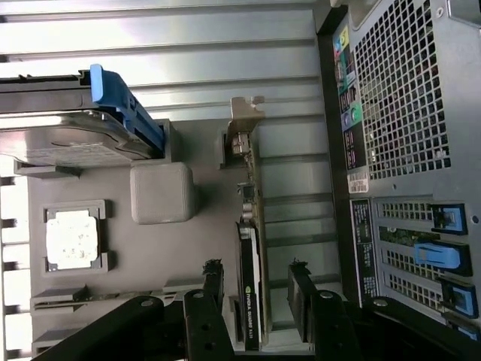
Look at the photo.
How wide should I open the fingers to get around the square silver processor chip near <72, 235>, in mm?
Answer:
roughly 45 millimetres
